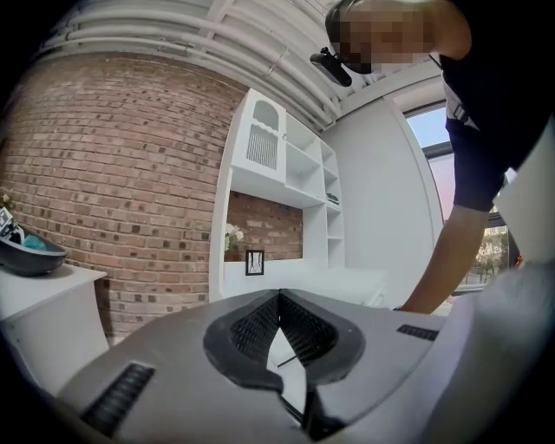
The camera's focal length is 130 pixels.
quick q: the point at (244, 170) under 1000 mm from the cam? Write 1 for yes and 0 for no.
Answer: 1
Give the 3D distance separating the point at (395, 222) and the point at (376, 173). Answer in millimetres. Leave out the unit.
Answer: 563
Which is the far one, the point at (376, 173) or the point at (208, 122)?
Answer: point at (376, 173)
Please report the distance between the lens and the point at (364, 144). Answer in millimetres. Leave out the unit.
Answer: 1288
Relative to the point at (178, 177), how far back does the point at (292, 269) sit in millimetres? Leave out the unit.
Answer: 314
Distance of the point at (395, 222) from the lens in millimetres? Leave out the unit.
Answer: 1006
